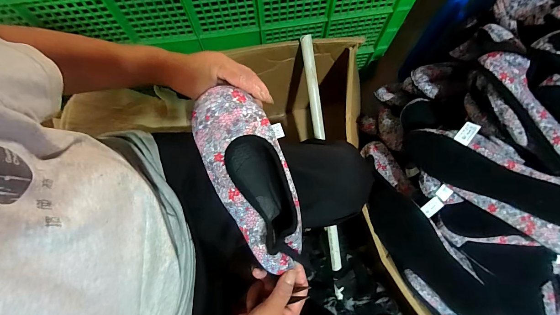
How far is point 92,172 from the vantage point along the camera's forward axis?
296 mm

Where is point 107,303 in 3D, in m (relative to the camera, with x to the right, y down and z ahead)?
(-0.162, 0.137, 0.271)

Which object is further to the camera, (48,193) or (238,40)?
(238,40)

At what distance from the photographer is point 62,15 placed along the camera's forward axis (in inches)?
21.66

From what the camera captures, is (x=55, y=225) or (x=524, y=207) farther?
(x=524, y=207)

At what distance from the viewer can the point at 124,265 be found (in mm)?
298

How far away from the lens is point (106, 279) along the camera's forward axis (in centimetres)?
27.4

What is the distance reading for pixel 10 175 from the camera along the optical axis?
217 mm

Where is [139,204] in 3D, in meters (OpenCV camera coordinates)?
(-0.167, 0.056, 0.341)

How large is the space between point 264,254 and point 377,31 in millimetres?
638

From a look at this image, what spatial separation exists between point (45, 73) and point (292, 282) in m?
0.376

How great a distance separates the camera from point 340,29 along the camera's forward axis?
705 millimetres

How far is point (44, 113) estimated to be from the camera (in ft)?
1.011

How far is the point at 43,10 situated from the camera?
0.536m

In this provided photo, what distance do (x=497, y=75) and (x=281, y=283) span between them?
0.443 m

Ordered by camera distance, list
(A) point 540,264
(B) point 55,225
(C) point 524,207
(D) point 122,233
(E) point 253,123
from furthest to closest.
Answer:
(A) point 540,264 → (C) point 524,207 → (E) point 253,123 → (D) point 122,233 → (B) point 55,225

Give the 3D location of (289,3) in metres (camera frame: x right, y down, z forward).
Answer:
(0.021, -0.323, 0.605)

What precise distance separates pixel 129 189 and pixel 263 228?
0.538ft

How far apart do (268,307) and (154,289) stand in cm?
13.8

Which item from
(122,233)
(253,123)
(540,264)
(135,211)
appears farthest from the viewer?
(540,264)

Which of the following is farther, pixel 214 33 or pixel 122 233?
pixel 214 33

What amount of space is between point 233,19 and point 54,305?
1.894ft

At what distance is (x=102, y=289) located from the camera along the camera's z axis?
0.268 m
